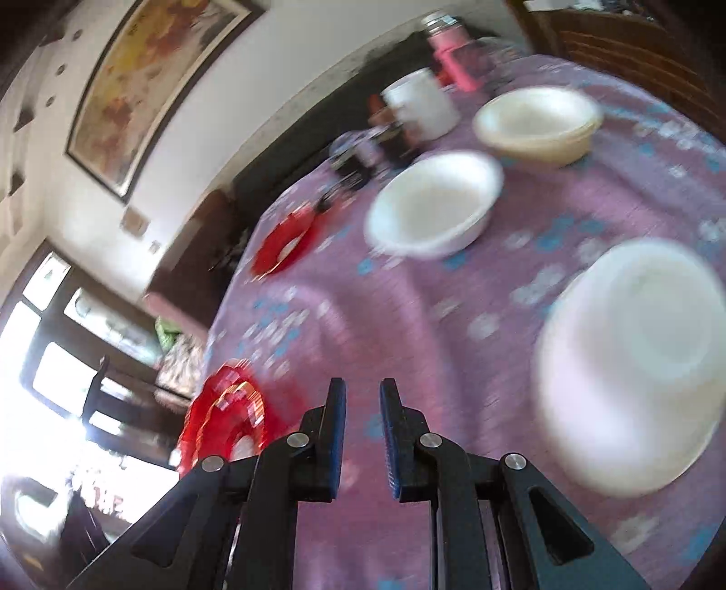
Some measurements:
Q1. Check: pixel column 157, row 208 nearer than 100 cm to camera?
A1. No

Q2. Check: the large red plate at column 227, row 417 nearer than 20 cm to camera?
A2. No

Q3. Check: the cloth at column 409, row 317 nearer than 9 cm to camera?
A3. No

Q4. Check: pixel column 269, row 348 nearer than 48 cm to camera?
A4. Yes

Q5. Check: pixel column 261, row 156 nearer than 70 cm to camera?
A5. No

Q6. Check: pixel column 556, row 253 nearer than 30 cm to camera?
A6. Yes

